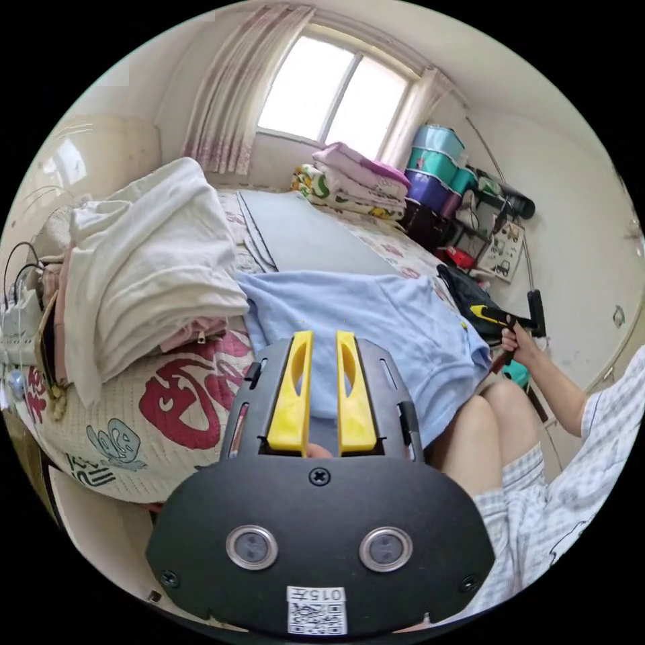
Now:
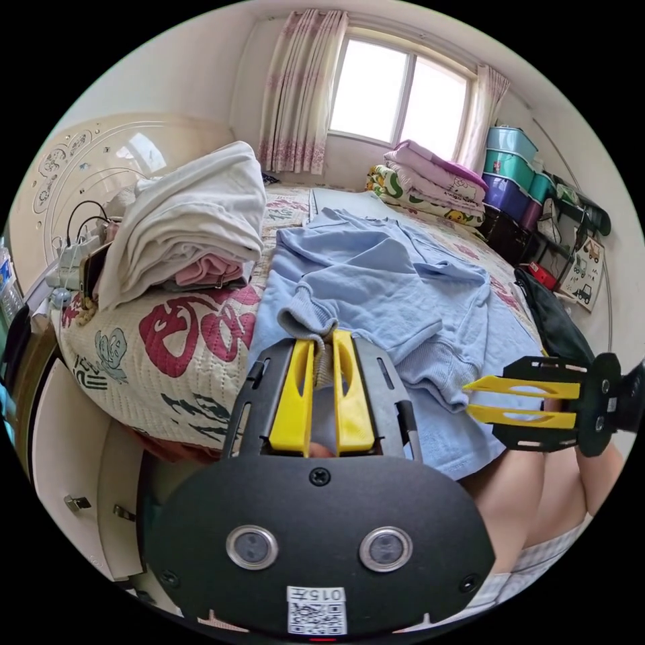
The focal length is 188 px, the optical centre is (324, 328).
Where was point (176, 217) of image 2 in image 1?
[167, 290]
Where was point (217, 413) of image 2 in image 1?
hidden
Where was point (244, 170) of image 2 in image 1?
[207, 206]
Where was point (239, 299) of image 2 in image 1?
[229, 351]
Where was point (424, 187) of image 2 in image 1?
[350, 188]
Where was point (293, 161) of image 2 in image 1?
[219, 161]
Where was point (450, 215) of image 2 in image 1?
[373, 212]
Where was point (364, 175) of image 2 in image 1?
[289, 174]
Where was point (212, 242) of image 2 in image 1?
[210, 311]
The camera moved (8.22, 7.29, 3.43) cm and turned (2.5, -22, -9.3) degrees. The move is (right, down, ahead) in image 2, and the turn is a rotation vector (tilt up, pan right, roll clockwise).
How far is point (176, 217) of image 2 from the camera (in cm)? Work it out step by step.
Same point in image 1: (167, 290)
Lens distortion: too large to triangulate
Depth: about 14.0 cm
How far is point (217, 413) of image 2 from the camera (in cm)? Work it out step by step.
Same point in image 1: hidden, so can't triangulate
Depth: about 18.3 cm
